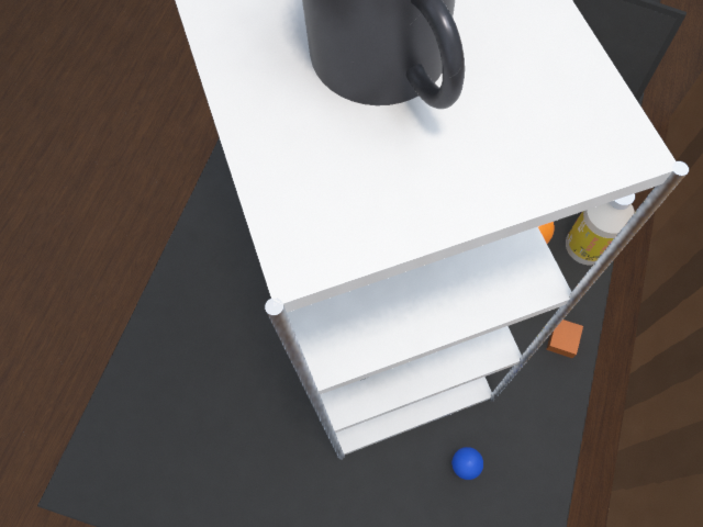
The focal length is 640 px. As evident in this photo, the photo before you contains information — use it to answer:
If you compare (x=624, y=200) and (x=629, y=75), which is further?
(x=629, y=75)

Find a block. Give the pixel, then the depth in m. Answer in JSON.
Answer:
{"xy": [565, 338], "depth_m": 0.862}

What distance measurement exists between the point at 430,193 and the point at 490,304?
7.92 inches

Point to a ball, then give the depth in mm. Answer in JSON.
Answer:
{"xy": [467, 463], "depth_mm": 785}

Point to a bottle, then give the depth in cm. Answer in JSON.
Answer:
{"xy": [598, 230], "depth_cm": 83.4}

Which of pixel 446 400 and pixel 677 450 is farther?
pixel 677 450

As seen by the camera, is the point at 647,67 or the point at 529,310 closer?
the point at 529,310

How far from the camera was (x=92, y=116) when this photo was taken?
7.260 feet

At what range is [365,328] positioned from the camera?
48.9 centimetres

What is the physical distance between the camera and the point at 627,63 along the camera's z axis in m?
0.95

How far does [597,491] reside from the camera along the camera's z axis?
167.0 centimetres

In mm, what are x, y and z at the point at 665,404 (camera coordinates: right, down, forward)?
(745, 336, 1469)

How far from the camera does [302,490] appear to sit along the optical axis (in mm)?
819

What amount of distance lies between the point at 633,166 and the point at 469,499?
0.60 m

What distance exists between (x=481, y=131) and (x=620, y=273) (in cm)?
176.0

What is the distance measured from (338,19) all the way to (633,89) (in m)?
0.84

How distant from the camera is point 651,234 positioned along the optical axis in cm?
195.8

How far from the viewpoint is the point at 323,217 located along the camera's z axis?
1.025 feet

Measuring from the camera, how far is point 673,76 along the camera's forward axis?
2.20m

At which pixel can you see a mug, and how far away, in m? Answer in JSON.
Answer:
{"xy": [387, 49], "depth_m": 0.299}

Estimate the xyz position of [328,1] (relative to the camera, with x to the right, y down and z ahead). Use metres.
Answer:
(-0.010, -0.116, 0.283)
